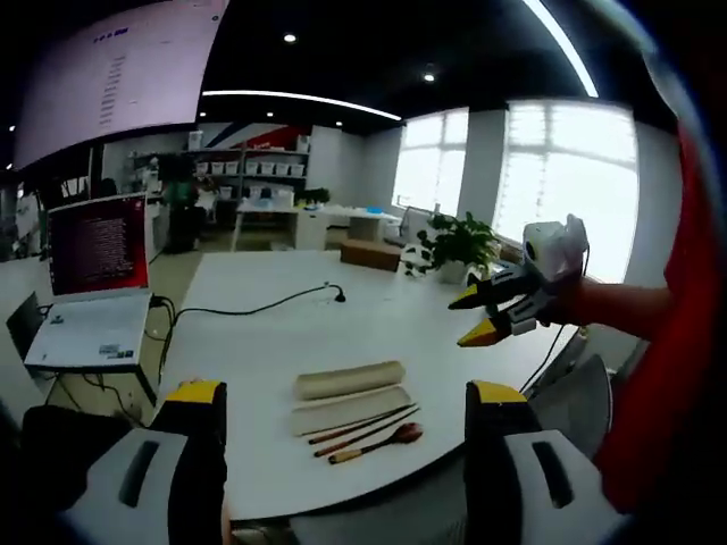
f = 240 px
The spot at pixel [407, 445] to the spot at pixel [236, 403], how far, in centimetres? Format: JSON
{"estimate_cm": 31.7}
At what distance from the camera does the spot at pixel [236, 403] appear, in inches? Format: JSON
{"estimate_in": 14.2}
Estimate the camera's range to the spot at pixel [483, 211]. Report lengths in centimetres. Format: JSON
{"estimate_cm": 271.6}
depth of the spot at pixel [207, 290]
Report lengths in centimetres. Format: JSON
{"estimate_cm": 72.8}
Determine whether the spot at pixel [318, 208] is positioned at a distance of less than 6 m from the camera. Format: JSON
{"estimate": true}
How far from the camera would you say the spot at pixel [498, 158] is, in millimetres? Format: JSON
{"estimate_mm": 2394}
